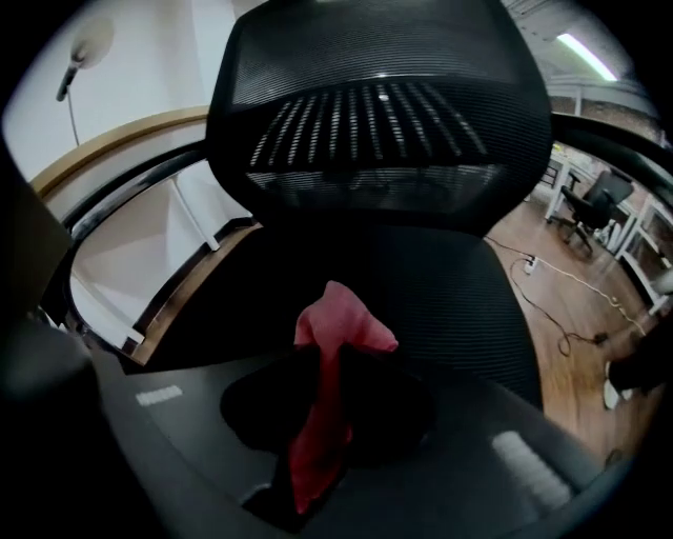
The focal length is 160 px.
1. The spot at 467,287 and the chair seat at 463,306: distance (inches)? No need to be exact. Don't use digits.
One inch.
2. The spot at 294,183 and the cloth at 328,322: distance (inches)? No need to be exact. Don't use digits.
Nine inches.
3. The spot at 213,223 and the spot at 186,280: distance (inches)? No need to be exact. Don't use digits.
Twenty-two inches.
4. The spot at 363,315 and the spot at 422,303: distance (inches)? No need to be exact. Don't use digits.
Three inches.
